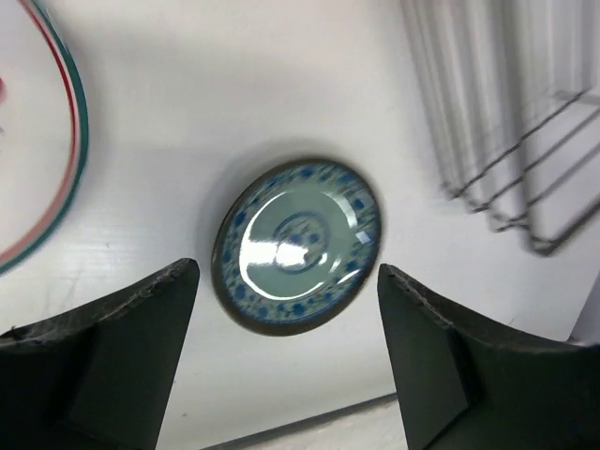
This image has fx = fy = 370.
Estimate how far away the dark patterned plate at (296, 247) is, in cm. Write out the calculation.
True size: about 14.8 cm
Edge pixels: (244, 325), (349, 168)
Size in pixels = sqrt((349 - 244)^2 + (325 - 168)^2) = 189 px
Distance from the camera = focal length * true size / size in pixels = 370 * 14.8 / 189 = 29.0 cm
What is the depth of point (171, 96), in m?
0.22
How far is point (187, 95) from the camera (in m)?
0.22
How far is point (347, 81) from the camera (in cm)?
26.8
